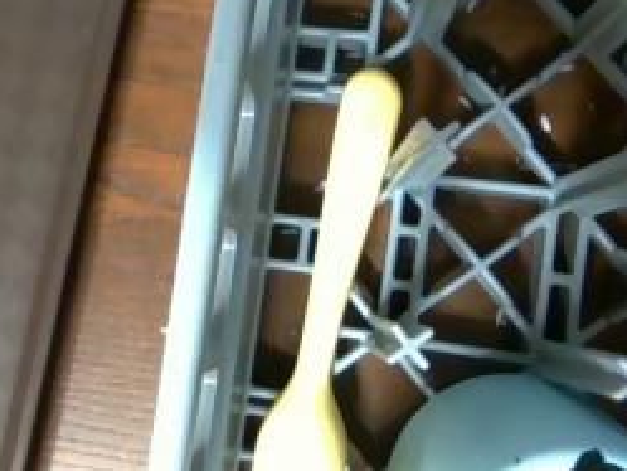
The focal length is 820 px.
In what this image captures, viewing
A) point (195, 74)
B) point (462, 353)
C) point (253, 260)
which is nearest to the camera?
point (253, 260)

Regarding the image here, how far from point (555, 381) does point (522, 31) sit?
0.121 meters

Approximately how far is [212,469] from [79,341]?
0.092 meters

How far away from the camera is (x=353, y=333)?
0.286 metres

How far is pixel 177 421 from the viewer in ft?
0.658

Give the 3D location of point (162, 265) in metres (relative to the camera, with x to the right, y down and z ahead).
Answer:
(-0.057, 0.011, 0.304)

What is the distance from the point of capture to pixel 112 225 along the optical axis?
30.5 centimetres

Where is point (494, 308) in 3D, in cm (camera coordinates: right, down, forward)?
(5.9, 2.5, 29.3)

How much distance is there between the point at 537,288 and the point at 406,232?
45 millimetres

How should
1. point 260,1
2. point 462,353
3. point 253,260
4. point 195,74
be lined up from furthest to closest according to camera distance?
point 195,74, point 462,353, point 253,260, point 260,1

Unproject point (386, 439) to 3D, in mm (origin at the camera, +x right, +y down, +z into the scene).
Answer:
(24, 72, 299)

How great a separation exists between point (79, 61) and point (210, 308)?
0.148 meters

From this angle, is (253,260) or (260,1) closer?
(260,1)

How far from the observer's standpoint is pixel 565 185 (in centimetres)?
28.0

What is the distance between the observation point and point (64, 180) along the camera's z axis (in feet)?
1.000

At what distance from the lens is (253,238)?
25.4 cm

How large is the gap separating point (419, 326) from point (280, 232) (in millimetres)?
57

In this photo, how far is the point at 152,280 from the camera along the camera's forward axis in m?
0.304

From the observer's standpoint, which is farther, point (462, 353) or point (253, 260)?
point (462, 353)

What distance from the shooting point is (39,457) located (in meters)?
0.298

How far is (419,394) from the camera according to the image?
297mm

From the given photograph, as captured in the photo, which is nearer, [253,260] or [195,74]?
[253,260]

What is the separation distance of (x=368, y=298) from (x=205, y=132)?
4.32 inches
